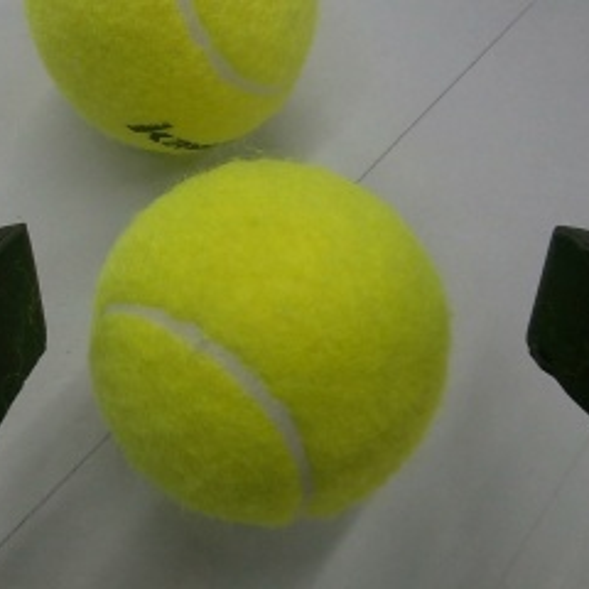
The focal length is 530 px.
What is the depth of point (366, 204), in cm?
8.6
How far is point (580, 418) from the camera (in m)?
0.14
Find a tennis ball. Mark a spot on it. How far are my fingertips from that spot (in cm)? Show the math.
Where the fingertips would meet: pixel (276, 271), depth ≈ 10.8 cm
Tennis ball: pixel (268, 339), depth ≈ 7.3 cm
Forward = object depth − fingertip depth = 7.3 − 10.8 = -3.5 cm
Right of the fingertips ≈ -0.3 cm
Down from the fingertips ≈ 1.1 cm
Total distance = √(forward² + right² + down²) = √((-3.5)² + (-0.3)² + 1.1²) = 3.7 cm
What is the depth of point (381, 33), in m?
0.17
